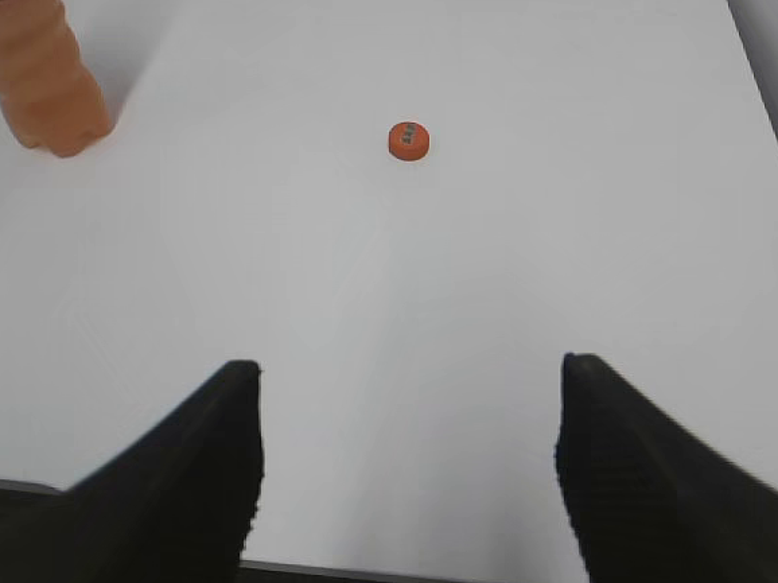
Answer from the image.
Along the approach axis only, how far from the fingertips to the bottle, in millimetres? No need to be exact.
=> 331mm.
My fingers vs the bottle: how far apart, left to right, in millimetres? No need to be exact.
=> 221mm to the left.
